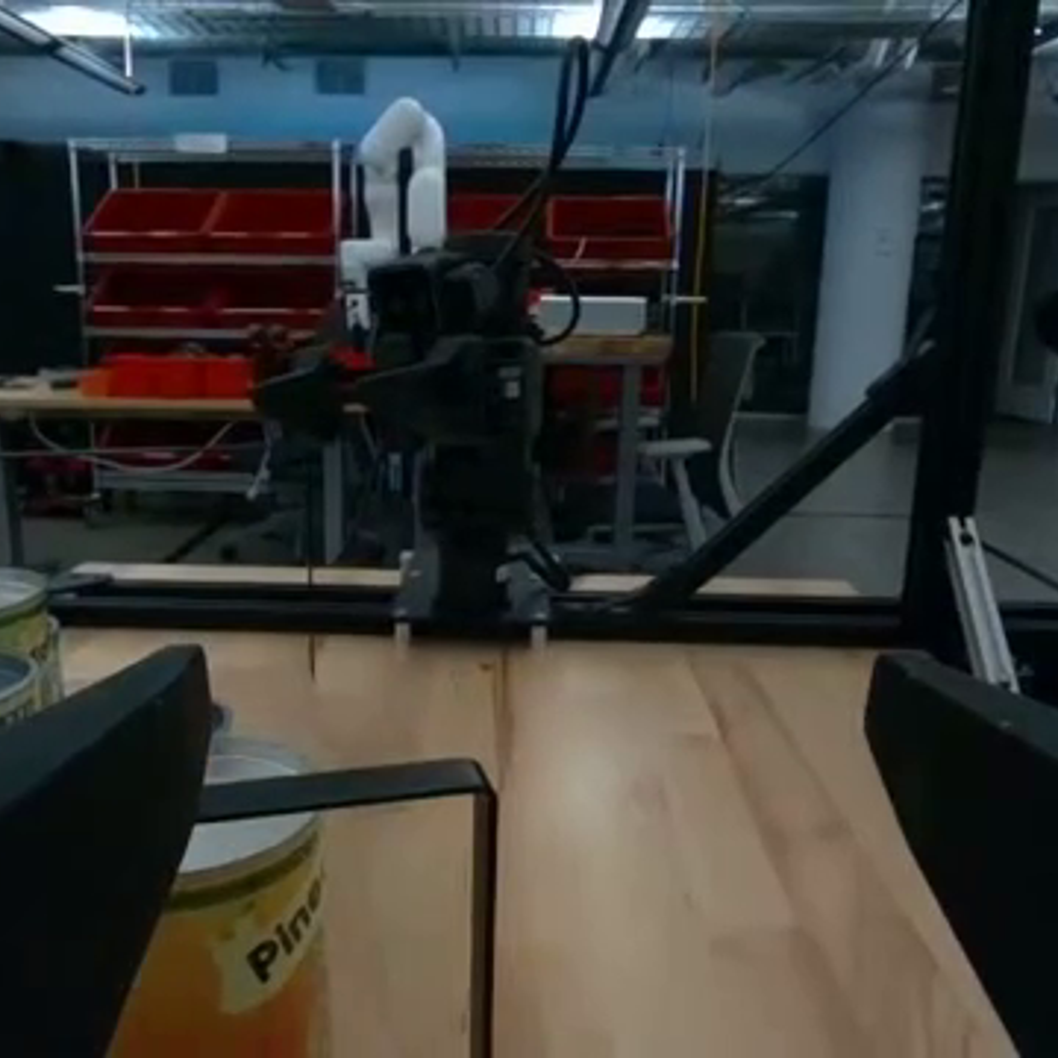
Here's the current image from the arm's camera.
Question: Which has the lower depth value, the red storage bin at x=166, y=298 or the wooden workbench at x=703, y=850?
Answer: The wooden workbench

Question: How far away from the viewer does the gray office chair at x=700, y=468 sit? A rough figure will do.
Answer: 3025 mm

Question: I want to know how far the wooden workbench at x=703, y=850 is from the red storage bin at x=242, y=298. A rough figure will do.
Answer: 3362 mm

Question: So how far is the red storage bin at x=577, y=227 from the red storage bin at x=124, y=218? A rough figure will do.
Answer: 1686 mm

